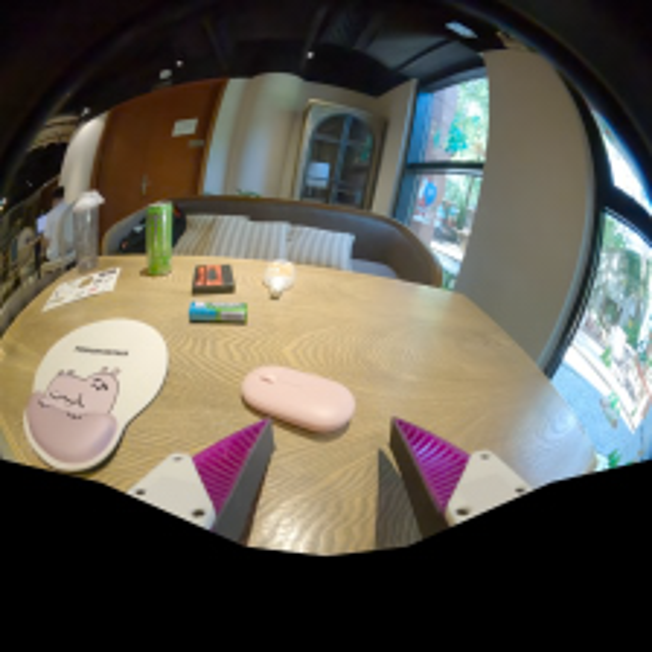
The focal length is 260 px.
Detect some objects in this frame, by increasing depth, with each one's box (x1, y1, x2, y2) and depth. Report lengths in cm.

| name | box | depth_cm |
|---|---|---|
| pink computer mouse | [242, 367, 355, 434] | 21.5 |
| green blue battery | [189, 303, 247, 323] | 31.6 |
| green can | [146, 201, 172, 277] | 37.8 |
| black red box | [192, 265, 236, 294] | 42.2 |
| striped cushion | [212, 218, 288, 259] | 117.8 |
| striped cushion | [175, 215, 221, 256] | 121.6 |
| striped cushion | [288, 227, 355, 271] | 123.0 |
| brown sofa | [102, 195, 442, 288] | 141.5 |
| glass door cabinet | [294, 102, 384, 210] | 212.7 |

